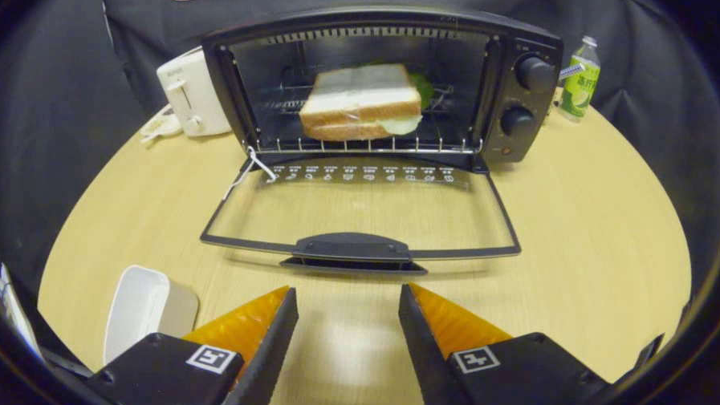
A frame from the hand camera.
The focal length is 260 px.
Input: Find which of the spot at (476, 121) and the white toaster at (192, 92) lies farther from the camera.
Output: the white toaster at (192, 92)
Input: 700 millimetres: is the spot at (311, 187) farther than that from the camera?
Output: no
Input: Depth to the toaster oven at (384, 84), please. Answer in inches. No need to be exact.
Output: approximately 9 inches
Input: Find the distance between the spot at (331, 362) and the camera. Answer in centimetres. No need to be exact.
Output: approximately 15 centimetres
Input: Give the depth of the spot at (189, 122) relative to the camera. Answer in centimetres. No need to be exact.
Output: approximately 34 centimetres
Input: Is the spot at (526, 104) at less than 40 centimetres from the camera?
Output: yes
